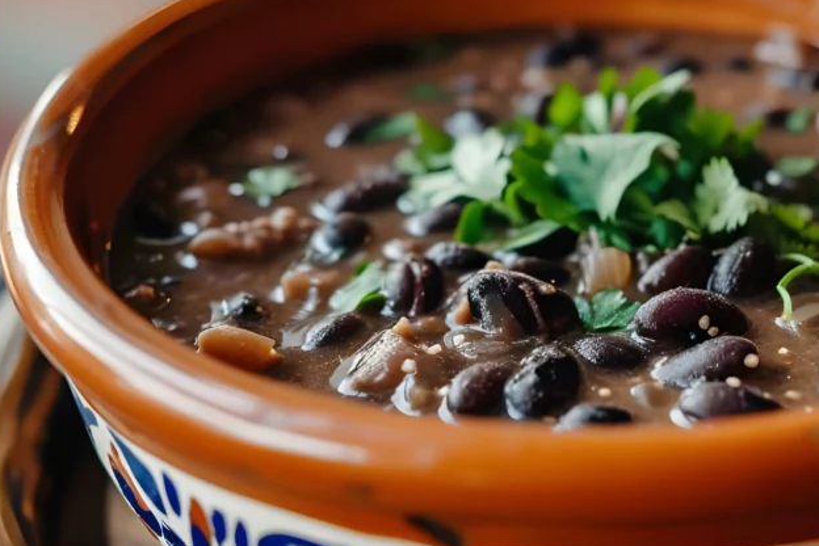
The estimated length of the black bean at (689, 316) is 1.3 centimeters.
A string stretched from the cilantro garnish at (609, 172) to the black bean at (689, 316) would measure 3.0 centimeters.
